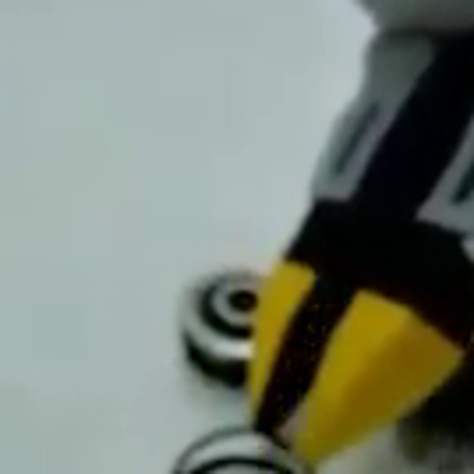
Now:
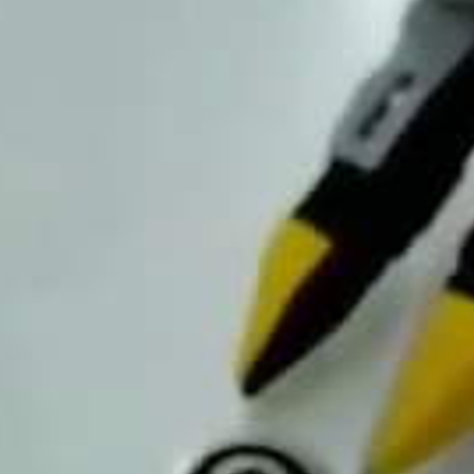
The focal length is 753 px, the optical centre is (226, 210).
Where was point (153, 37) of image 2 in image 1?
[214, 21]
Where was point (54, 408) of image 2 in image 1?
[110, 266]
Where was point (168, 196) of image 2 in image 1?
[212, 133]
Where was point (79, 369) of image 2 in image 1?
[132, 242]
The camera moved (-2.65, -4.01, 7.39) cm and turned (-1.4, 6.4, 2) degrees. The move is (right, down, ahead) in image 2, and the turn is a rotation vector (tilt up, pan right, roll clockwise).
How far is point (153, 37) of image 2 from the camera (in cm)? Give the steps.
In image 1: (214, 21)
Lens distortion: too large to triangulate
Estimated depth: about 39.4 cm
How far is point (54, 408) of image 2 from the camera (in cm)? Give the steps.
In image 1: (110, 266)
Lens distortion: too large to triangulate
Estimated depth: about 20.7 cm
